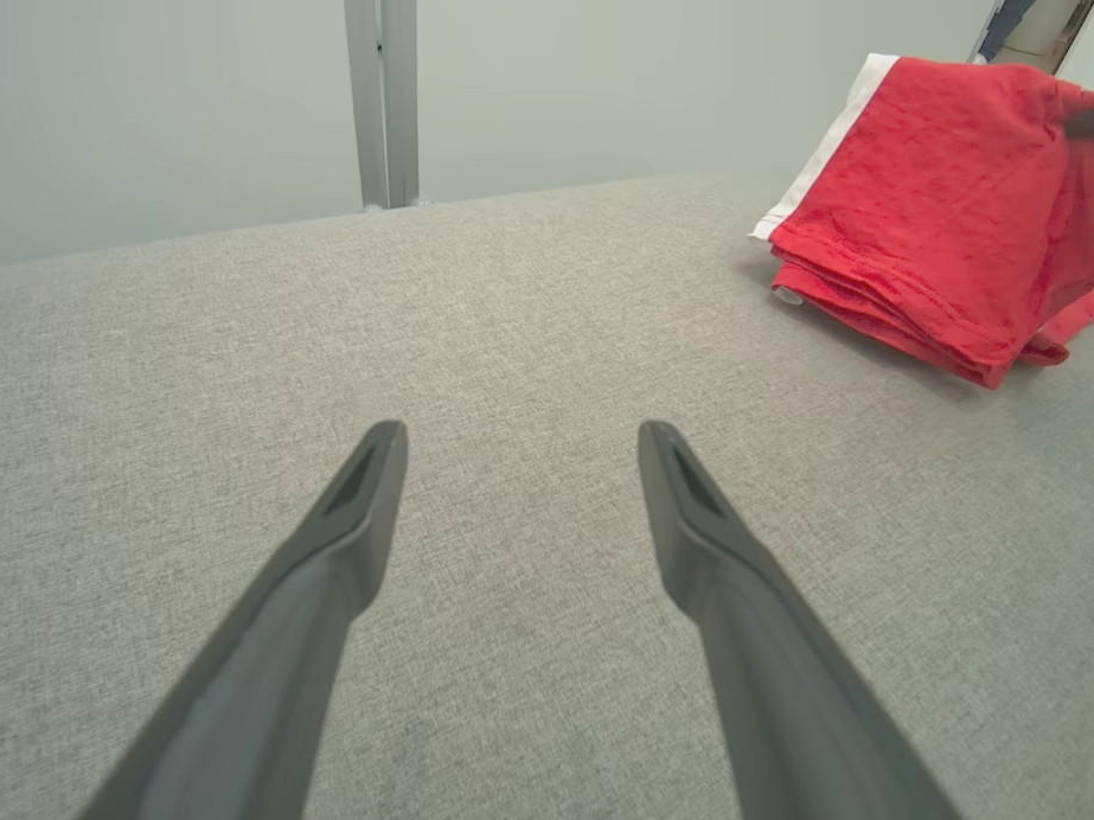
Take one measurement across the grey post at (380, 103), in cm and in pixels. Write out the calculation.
Physical span ≈ 7.1 cm
Edges: (353, 104), (416, 103)
Span in pixels = √((416 - 353)² + (104 - 103)²) = 63 px
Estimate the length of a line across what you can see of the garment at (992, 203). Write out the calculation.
Physical span ≈ 15.6 cm
Edges: (927, 363), (1046, 73)
Span in pixels = √((1046 - 927)² + (363 - 73)²) = 313 px
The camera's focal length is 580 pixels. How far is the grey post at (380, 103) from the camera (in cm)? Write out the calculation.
Depth = focal length · physical span / span in pixels = 580 · 7.1 / 63 = 65.4 cm
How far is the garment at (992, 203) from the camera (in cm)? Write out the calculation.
Depth = focal length · physical span / span in pixels = 580 · 15.6 / 313 = 28.9 cm
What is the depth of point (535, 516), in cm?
21.8
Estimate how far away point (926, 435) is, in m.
0.28
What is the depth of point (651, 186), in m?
0.50
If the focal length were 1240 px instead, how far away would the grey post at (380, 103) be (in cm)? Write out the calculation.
Depth = focal length · physical span / span in pixels = 1240 · 7.1 / 63 = 139.7 cm
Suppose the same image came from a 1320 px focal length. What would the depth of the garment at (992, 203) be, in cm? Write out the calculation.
Depth = focal length · physical span / span in pixels = 1320 · 15.6 / 313 = 65.8 cm
